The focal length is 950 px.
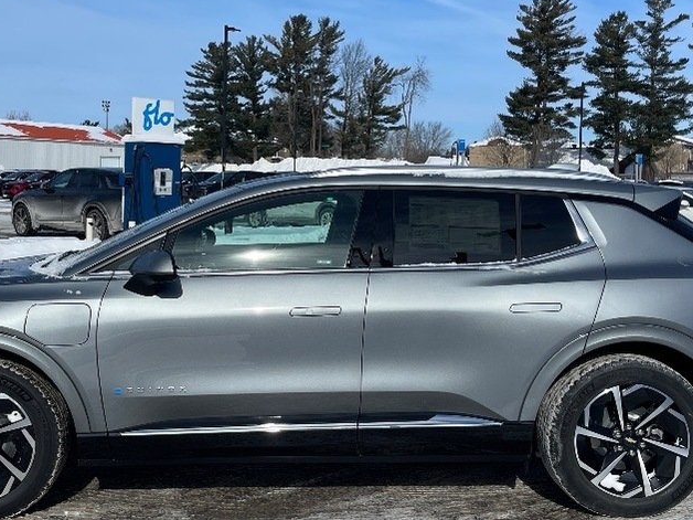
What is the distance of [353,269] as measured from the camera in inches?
178

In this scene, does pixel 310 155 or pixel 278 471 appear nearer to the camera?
pixel 278 471

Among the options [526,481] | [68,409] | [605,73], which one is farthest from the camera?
[605,73]

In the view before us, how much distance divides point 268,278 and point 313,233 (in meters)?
0.35

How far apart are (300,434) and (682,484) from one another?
6.02 feet

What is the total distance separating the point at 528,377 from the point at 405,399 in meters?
0.59

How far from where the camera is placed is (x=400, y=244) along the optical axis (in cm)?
461

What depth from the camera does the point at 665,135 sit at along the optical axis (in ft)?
213

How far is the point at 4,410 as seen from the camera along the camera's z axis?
4.34 metres

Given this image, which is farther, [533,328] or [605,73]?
[605,73]

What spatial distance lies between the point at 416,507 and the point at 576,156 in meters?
73.8

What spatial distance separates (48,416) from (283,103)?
224 feet

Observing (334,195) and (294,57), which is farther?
(294,57)

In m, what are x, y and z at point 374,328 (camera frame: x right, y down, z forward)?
(0.13, 0.32, 4.44)

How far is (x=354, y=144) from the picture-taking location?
74.2 metres

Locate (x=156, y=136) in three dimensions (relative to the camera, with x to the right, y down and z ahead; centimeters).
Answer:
(-364, -236, 1793)

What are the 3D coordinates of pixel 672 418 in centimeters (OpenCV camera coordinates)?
(153, 75, 463)

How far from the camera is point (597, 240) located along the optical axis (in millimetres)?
4750

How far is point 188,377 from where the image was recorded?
4.36 metres

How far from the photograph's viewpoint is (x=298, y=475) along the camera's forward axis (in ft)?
17.1

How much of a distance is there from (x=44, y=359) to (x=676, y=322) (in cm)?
296

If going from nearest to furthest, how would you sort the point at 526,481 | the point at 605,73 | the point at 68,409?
1. the point at 68,409
2. the point at 526,481
3. the point at 605,73

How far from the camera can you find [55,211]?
20979 millimetres
